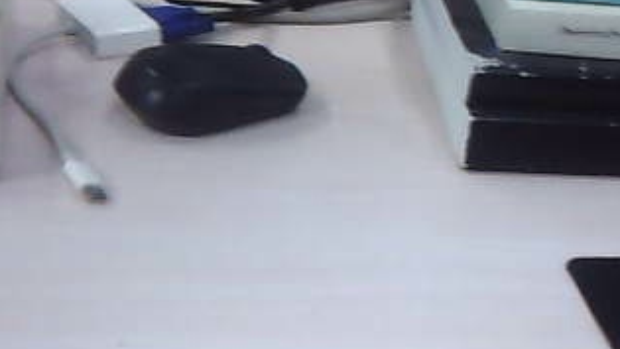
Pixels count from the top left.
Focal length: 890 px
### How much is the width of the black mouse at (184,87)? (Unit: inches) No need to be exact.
2 inches.

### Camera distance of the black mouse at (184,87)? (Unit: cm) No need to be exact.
43 centimetres.

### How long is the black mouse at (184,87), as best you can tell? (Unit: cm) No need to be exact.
9 centimetres.

